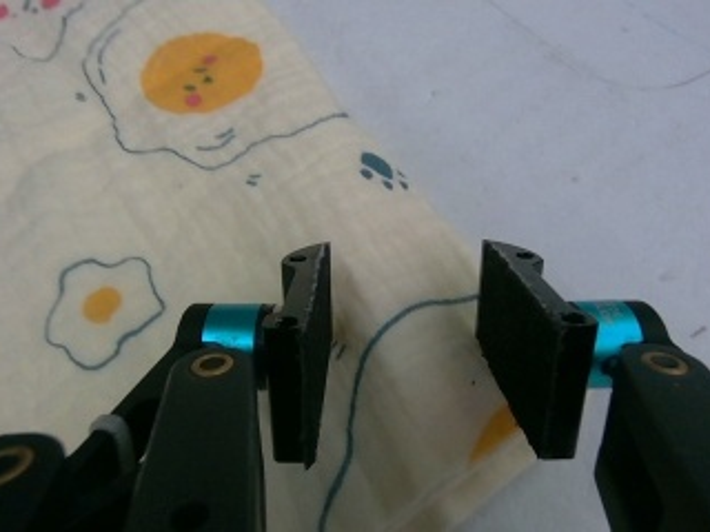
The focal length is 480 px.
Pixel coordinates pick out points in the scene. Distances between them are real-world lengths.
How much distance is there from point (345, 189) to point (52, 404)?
0.290 ft

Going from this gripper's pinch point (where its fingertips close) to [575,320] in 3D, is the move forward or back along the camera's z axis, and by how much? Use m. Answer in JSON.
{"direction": "back", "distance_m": 0.044}

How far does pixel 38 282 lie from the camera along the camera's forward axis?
12.8 cm

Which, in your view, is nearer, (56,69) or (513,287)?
(513,287)

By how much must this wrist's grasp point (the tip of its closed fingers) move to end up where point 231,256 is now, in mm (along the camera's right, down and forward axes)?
(-42, -9, 15)

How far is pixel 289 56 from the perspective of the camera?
153 mm

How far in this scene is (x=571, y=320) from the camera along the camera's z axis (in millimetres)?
69

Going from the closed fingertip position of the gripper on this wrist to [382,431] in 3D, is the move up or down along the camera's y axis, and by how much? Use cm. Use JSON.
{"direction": "down", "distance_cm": 2.9}

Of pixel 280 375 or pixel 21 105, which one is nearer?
pixel 280 375

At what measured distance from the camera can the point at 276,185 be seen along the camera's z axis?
134 millimetres

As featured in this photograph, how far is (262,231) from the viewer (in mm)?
129

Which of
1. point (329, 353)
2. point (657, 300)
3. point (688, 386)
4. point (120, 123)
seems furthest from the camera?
point (120, 123)

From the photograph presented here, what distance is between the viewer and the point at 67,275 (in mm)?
129

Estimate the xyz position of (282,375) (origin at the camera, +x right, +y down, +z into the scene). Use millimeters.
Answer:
(-11, 16, 71)

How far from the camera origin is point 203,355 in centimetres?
6.9

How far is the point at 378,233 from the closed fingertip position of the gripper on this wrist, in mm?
16

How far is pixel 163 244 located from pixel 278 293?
0.047 m

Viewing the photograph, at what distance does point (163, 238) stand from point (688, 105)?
15.8 centimetres

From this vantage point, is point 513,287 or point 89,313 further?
point 89,313

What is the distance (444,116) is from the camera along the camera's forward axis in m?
0.146

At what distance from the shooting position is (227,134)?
144 millimetres

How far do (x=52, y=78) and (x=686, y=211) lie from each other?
202 mm

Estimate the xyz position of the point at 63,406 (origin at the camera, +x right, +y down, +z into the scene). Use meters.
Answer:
(-0.068, 0.033, 0.112)

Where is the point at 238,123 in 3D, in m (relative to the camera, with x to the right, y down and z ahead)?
(-0.035, -0.043, 0.144)

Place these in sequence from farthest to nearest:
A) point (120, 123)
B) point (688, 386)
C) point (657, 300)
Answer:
1. point (120, 123)
2. point (657, 300)
3. point (688, 386)

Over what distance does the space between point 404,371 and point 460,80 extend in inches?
3.78

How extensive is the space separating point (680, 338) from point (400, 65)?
112mm
